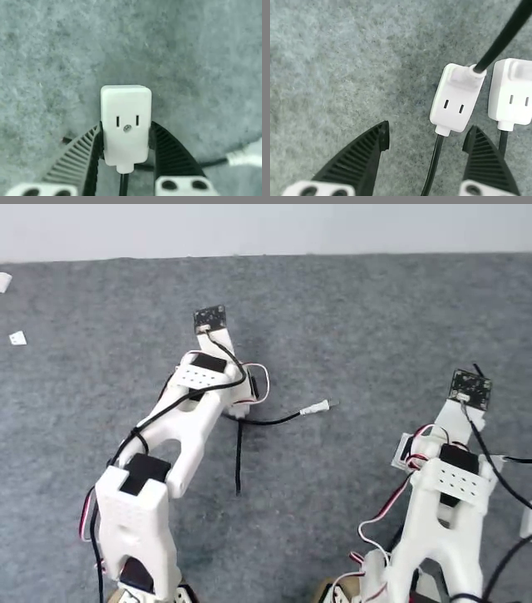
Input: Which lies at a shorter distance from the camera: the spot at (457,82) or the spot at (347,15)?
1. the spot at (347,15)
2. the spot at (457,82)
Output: 2.
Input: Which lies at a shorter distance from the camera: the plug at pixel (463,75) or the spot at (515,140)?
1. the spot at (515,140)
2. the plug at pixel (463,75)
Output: 2.
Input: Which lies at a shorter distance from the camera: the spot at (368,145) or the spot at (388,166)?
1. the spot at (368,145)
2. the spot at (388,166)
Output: 1.
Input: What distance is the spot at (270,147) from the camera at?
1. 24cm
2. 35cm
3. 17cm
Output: 3.
